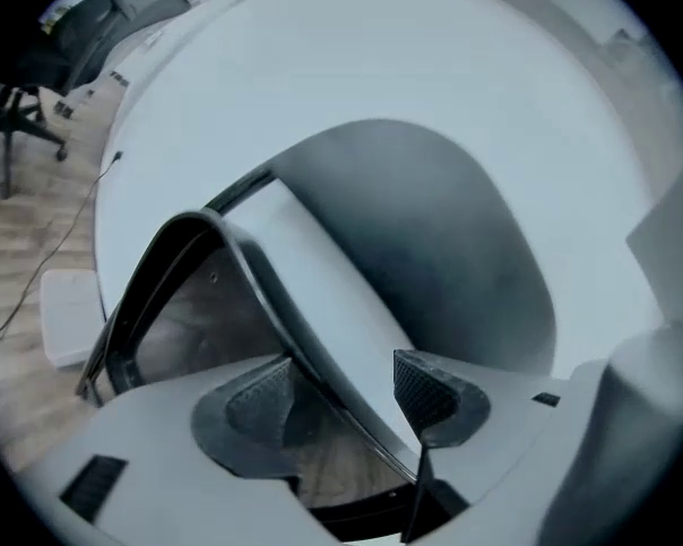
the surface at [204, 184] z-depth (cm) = 20.4
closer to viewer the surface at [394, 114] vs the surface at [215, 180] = surface at [394, 114]
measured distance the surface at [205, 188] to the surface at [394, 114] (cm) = 29.1
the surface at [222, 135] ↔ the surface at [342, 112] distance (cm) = 20.3
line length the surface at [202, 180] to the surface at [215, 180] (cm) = 3.3
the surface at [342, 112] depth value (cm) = 18.4
